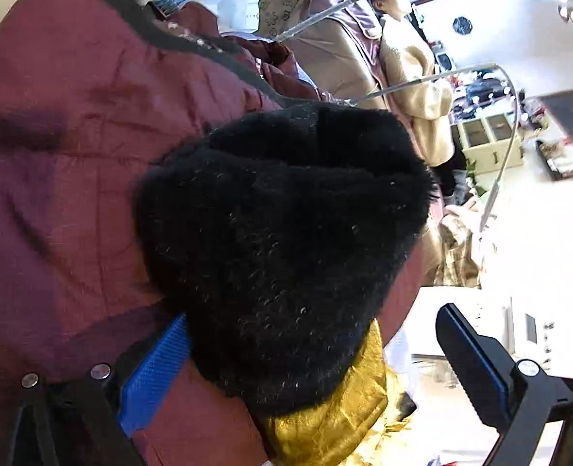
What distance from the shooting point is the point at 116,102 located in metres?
0.10

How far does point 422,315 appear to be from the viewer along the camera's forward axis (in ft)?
4.02

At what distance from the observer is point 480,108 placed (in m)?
2.65

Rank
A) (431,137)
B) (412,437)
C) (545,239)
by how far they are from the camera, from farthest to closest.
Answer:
(545,239) > (431,137) > (412,437)

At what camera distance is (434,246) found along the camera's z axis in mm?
1300

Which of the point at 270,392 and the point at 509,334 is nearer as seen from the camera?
the point at 270,392

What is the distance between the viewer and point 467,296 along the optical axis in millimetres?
1182

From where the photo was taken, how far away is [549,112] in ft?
6.88

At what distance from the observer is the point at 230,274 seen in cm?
9.7

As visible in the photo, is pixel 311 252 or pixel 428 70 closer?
pixel 311 252

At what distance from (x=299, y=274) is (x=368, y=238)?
0.03 meters

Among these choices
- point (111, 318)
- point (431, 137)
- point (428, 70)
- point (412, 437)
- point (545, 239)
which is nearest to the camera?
point (111, 318)

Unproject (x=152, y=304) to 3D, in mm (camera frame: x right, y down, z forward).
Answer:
(-54, 29, 109)

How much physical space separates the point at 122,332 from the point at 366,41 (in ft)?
3.50

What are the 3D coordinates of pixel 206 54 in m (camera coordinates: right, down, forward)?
(-0.053, -0.110, 0.158)

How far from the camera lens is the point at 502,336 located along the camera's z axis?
1.02 meters

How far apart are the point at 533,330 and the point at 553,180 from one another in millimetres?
1556

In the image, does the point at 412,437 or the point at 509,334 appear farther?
the point at 509,334

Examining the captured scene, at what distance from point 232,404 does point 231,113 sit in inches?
6.29

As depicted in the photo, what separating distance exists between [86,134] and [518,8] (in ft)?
18.02

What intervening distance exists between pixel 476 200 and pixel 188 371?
171.9 cm

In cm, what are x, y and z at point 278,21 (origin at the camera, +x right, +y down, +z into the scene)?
(-4.9, -73.9, 85.7)

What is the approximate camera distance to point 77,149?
0.293 feet
